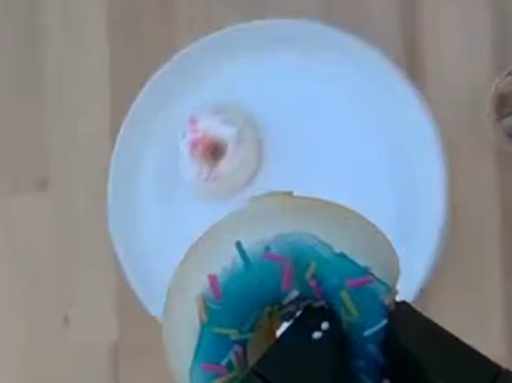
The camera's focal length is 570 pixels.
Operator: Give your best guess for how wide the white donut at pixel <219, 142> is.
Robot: 1.9 in
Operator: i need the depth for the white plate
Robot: 13.0 in
